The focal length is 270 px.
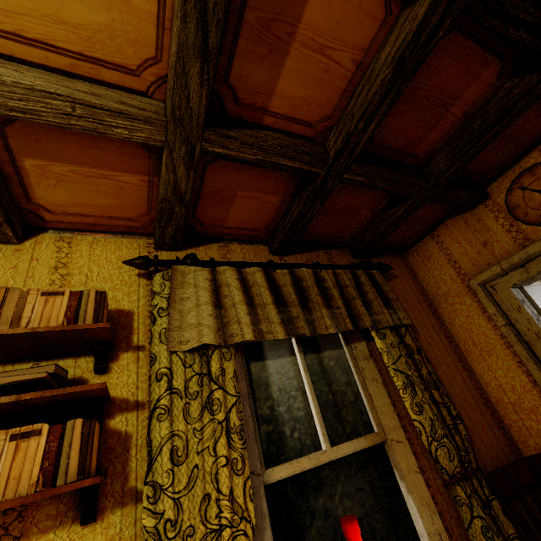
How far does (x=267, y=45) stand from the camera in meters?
1.09

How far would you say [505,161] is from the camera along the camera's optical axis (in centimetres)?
206

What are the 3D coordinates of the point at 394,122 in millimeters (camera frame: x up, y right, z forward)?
(837, 702, 1534)

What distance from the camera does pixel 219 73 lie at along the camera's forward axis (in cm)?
113

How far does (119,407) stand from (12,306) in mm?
620

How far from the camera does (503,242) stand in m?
2.12

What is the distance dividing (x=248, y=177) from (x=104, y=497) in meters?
1.64

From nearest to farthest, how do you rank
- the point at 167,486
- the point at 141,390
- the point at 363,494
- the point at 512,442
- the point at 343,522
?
the point at 343,522 → the point at 167,486 → the point at 141,390 → the point at 363,494 → the point at 512,442

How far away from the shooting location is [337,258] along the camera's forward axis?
2.45 meters

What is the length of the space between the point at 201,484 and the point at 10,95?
5.29ft

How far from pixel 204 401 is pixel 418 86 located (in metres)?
1.88

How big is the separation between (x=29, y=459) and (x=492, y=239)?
3.02m

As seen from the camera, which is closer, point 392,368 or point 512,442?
point 392,368

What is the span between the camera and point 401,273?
269cm

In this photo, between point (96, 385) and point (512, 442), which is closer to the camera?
point (96, 385)

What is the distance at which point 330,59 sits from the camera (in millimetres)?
1184

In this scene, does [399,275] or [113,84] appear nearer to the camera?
[113,84]

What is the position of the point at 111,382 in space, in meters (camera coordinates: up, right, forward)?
(-0.53, -0.76, 1.29)

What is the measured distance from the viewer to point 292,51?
1.13 meters

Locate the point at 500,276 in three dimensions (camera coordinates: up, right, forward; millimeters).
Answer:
(-50, 1808, 2123)

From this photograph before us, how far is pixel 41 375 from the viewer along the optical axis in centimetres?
101

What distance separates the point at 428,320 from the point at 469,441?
3.18ft

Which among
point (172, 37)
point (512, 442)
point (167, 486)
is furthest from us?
point (512, 442)
